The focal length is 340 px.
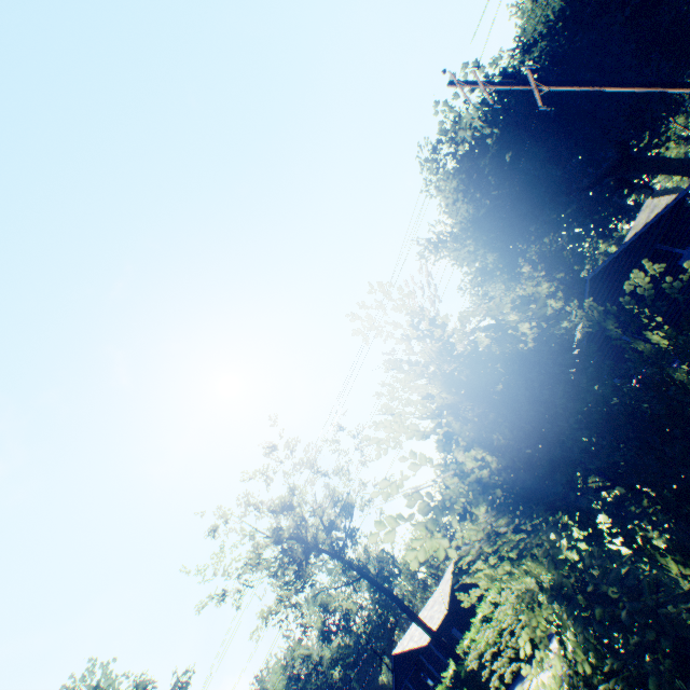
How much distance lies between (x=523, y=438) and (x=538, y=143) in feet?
143

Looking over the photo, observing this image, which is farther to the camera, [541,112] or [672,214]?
[541,112]

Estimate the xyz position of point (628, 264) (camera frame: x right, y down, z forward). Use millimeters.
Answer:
(15688, -4453, 19125)

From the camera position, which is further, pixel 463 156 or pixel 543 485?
pixel 463 156

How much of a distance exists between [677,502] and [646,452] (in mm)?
324

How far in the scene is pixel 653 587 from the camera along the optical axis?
72.2 inches

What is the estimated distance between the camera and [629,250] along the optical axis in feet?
62.3

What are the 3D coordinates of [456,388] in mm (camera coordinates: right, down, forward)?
(841, 329, 2600)

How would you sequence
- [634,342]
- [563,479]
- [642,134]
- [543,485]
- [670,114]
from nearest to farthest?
[563,479]
[543,485]
[634,342]
[670,114]
[642,134]

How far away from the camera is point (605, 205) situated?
4941 cm

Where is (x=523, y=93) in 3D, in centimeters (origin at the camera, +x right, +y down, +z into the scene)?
(2048, -2889, 3959)

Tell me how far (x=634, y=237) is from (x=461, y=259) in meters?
33.9

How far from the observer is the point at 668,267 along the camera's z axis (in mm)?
21656

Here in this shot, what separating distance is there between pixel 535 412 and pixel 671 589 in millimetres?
1090

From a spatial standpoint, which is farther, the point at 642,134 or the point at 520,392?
the point at 642,134

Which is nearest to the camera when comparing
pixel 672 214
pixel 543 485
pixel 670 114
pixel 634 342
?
pixel 543 485

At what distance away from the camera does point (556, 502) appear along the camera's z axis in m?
2.04

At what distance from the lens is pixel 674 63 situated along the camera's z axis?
119ft

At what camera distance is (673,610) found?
200cm

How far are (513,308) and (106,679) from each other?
5367cm

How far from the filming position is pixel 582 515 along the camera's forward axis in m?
1.90

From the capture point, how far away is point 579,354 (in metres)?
2.63

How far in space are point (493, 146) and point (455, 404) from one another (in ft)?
145
